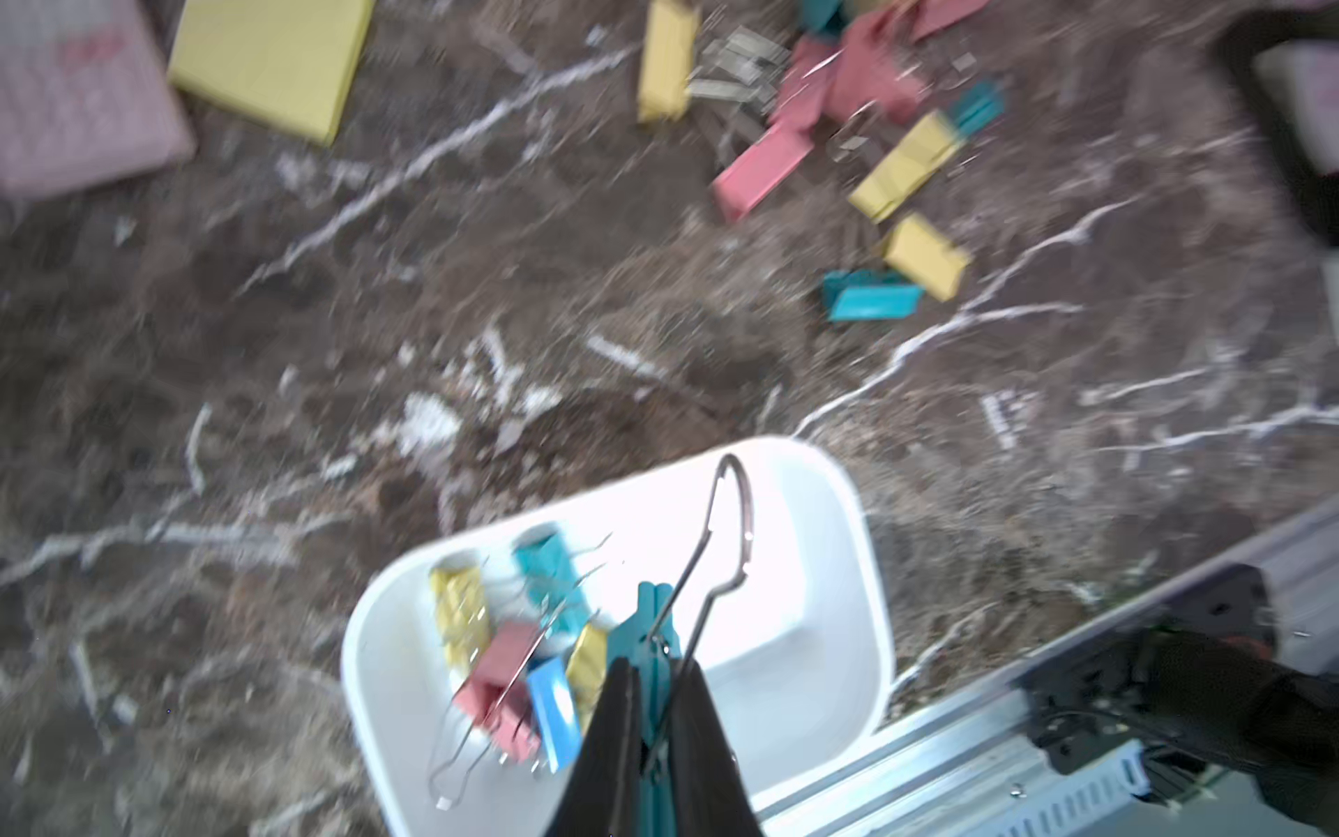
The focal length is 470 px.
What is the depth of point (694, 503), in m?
0.28
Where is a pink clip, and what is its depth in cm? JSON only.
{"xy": [774, 155], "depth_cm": 26.8}
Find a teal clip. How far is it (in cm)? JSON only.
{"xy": [546, 559], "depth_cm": 25.2}
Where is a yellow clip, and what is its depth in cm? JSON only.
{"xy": [923, 254], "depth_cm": 27.8}
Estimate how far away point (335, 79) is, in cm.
24.1
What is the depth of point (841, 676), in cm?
26.0
